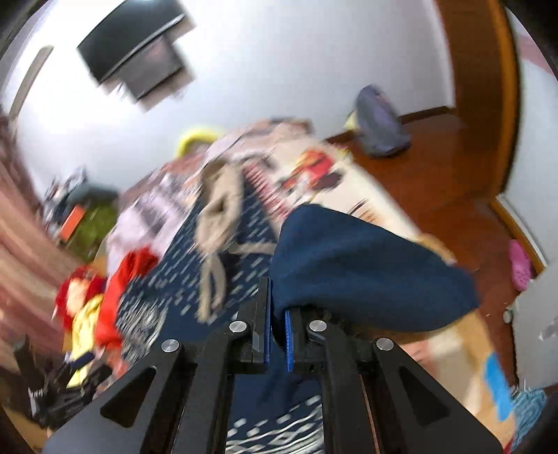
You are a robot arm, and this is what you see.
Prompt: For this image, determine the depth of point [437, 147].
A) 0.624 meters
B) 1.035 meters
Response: B

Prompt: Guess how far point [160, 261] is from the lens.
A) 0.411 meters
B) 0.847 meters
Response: A

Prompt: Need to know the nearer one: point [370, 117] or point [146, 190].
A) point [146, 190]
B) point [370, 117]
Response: A

